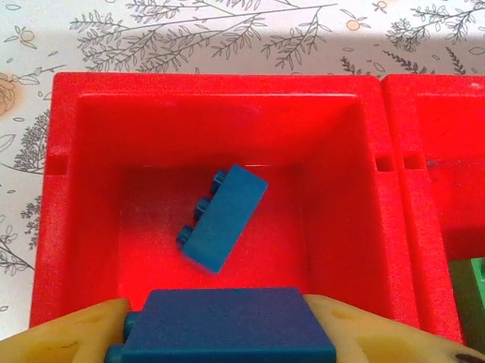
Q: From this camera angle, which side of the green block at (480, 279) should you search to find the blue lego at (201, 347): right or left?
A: left
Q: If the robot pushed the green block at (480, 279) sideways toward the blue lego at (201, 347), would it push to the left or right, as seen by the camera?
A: left
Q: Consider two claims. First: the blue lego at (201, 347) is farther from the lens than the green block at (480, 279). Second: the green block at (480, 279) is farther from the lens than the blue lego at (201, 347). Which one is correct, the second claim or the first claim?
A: the second claim
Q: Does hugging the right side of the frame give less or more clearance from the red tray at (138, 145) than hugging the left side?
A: more
